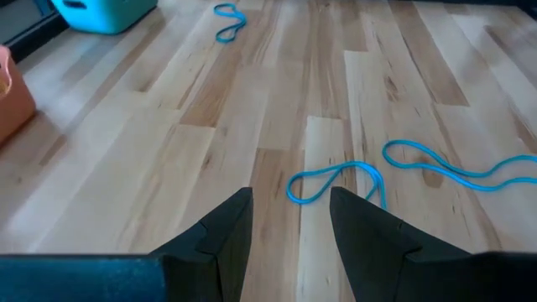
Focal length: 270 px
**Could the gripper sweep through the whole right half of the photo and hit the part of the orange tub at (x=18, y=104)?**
no

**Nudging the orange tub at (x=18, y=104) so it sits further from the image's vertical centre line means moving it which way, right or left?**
left

